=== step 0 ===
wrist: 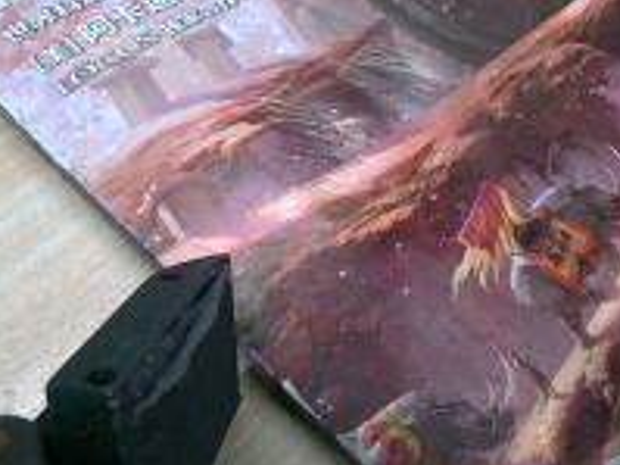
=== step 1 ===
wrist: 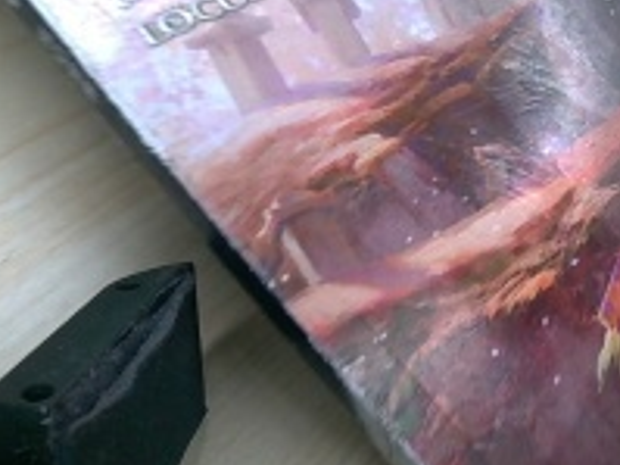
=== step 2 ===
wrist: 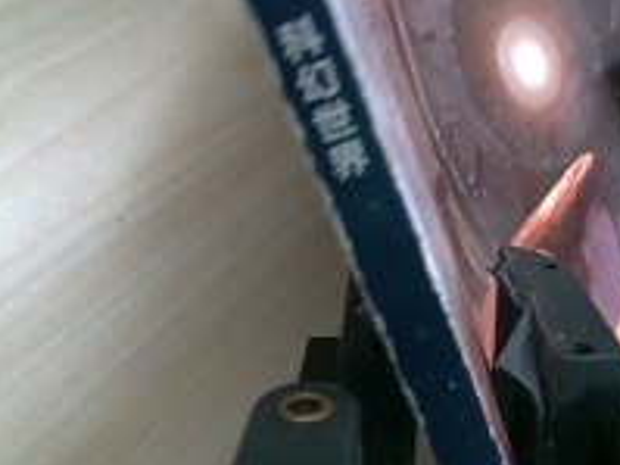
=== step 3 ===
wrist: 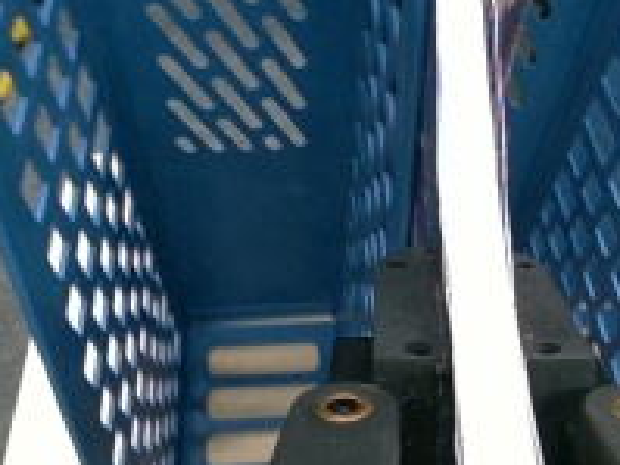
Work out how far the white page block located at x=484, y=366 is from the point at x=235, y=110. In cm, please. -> about 19.7 cm
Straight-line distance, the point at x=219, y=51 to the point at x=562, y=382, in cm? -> about 18.3 cm
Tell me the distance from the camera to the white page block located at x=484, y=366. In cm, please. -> about 7.3 cm
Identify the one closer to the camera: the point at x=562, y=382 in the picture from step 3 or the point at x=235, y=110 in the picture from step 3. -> the point at x=562, y=382 in the picture from step 3
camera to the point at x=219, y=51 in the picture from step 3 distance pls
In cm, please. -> about 23.3 cm
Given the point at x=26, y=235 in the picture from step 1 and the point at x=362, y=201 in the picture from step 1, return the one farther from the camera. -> the point at x=26, y=235 in the picture from step 1
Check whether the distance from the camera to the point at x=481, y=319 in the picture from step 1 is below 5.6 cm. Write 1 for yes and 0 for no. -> 0
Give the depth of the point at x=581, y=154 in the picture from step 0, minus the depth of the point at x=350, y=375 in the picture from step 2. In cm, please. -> 4.3 cm
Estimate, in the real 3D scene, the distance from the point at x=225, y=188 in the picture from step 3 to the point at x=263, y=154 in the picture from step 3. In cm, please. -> about 2.5 cm
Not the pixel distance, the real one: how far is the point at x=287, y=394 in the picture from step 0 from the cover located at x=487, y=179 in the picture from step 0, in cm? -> about 5.3 cm
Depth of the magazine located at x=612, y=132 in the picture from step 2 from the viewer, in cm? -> about 16.6 cm
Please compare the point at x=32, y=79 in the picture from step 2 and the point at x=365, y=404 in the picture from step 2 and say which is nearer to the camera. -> the point at x=365, y=404 in the picture from step 2
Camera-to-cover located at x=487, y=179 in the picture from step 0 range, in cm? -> about 12.2 cm
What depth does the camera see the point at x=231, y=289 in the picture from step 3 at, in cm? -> about 35.5 cm
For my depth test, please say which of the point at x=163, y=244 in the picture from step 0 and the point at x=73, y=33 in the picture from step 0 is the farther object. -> the point at x=73, y=33 in the picture from step 0
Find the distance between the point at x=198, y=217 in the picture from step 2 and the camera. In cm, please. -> about 18.5 cm
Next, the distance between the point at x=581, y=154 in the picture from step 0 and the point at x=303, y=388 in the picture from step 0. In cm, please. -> about 7.0 cm
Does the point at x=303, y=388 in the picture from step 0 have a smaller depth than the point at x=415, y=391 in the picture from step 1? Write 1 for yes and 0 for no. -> 0
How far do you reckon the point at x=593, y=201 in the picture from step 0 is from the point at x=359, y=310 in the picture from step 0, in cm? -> about 4.9 cm
